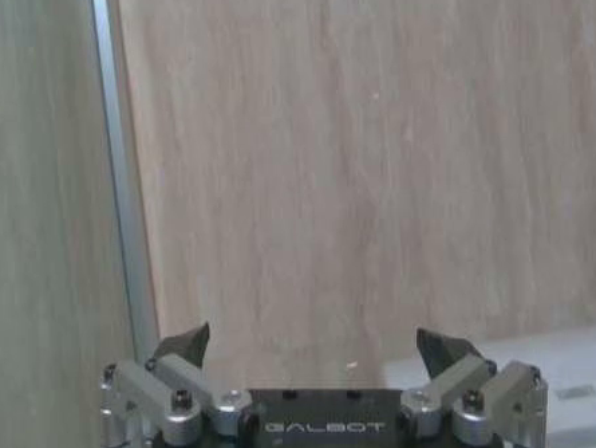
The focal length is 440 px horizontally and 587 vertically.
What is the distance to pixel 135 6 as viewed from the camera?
756 mm

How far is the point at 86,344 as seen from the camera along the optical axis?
30.27 inches

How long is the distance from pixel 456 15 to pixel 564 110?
22.0cm

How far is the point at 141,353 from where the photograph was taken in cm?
75.5

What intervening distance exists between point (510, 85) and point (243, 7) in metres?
0.46

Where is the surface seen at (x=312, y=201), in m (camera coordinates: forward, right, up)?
(0.759, 0.026, 0.029)

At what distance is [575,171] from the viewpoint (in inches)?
29.14

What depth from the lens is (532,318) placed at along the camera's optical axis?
765 millimetres

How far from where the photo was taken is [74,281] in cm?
77.3

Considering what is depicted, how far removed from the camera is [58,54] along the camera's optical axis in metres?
0.77

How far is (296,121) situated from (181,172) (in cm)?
21.3

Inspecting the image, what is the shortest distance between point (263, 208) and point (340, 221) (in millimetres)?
136

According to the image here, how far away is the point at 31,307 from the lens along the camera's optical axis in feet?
2.57

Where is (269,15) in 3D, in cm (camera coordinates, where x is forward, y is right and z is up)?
(73.7, -4.8, 26.6)

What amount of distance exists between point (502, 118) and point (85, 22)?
733mm

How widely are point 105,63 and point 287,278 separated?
415 millimetres

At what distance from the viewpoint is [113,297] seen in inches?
30.07

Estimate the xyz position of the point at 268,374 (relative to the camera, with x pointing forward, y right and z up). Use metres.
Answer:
(0.787, -0.052, -0.201)
